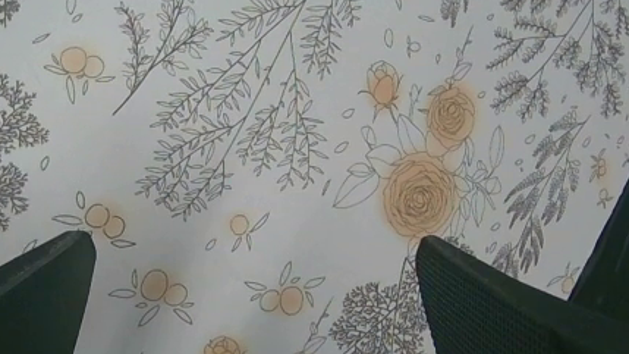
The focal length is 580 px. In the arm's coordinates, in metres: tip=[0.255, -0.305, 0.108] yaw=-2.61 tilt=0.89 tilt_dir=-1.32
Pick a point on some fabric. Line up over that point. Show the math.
Fabric: at (261, 53)
Where the gripper would land: (180, 214)
Error right in the image ≈ 0.035 m
Error up in the image ≈ 0.068 m
Image right, in the arm's axes = (cos(yaw), sin(yaw)) = (cos(-2.61), sin(-2.61)) = (-0.862, -0.507)
Image up, in the arm's axes = (-sin(yaw), cos(yaw)) = (0.507, -0.862)
Move = error right × image right + error up × image up = 0.035 × (-0.862, -0.507) + 0.068 × (0.507, -0.862) = (0.004, -0.076) m
New position = tip + move = (0.255, -0.305) + (0.004, -0.076) = (0.259, -0.381) m
Distance to move = √(0.004² + (-0.076)²) = 0.076 m
Lined up to begin with (within 0.02 m)? 0.076 ≥ 0.02, so no
